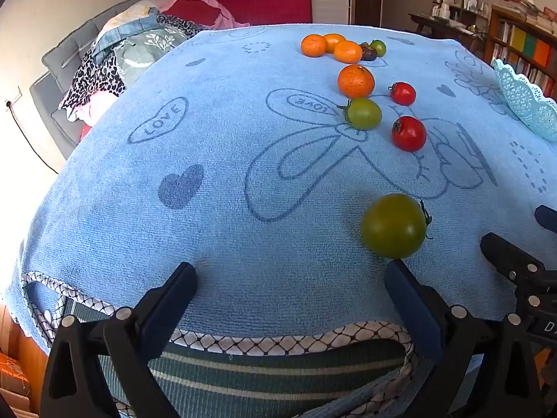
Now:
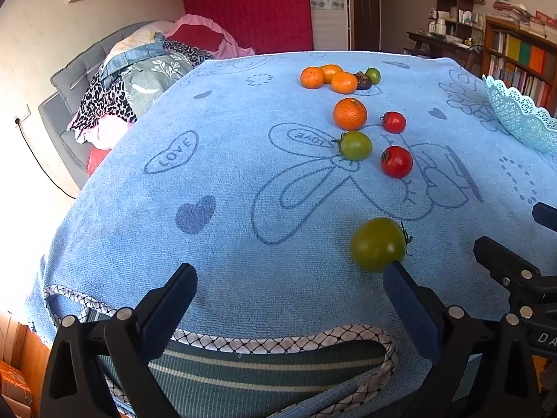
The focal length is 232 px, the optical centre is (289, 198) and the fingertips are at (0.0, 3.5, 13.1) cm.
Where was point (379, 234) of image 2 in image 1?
[395, 213]
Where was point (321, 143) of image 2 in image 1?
[324, 110]
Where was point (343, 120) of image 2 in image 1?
[349, 87]
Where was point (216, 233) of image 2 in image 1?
[203, 207]
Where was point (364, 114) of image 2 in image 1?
[372, 82]
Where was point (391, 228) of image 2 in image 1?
[410, 207]
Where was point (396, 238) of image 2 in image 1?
[416, 218]
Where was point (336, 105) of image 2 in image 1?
[341, 71]
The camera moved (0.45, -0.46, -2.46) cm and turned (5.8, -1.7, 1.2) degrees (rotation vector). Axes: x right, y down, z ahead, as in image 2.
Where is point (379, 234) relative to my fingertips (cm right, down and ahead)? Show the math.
Match in image 1: (395, 213)
Lens distortion: too large to triangulate
Estimated depth ≈ 12.4 cm
Right of the camera ≈ 5.1 cm
Down from the camera ≈ 2.1 cm
Offset = (right, down, depth) - fingertips = (5.1, 2.1, 12.4) - (0.0, 3.5, 13.1) = (5.1, -1.4, -0.7) cm
Between the fingers? no
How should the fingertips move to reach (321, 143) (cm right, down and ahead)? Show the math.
Match in image 1: (324, 110)
Lens distortion: small
Without the rotation = (324, 110) rotated by (-5.8, 1.7, -1.2) degrees = (328, 135)
Shift in y = 135 - 143 = -8 px, too small to triangulate
Estimated depth ≈ 23.5 cm
Right of the camera = (x - centre x) * depth / focal length = (321 - 289) * 23.5 / 232 = 3.2 cm
Down from the camera = (y - centre y) * depth / focal length = (143 - 198) * 23.5 / 232 = -5.6 cm
Offset = (right, down, depth) - fingertips = (3.2, -5.6, 23.5) - (0.0, 3.5, 13.1) = (3.2, -9.1, 10.4) cm
Between the fingers? no
